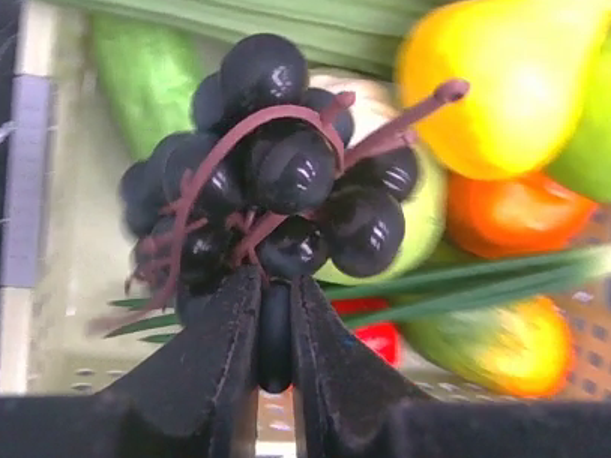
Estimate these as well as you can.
Prompt: How far is the point at (388, 383) from where the picture was taken? Round it. Reply in plain English.
Response: The depth is 8 cm.

Prompt: Would you say the point at (484, 244) or the point at (144, 47) is farther from the camera? Reply in plain English.
Response: The point at (484, 244) is further away.

Prompt: farther from camera: the point at (356, 72) or the point at (75, 171)? Reply in plain English.
Response: The point at (75, 171) lies farther out.

Prompt: Find the distance between the point at (356, 72) and the point at (144, 47). Round it. Reply in plain English.
Response: Around 9 cm, point to point.

Prompt: What's the depth to the point at (463, 65)? Round it. Reply in plain English.
Response: Maybe 23 cm.

Prompt: Estimate the camera's range to the point at (413, 238). Round it. Reply in plain English.
Response: Close to 26 cm.

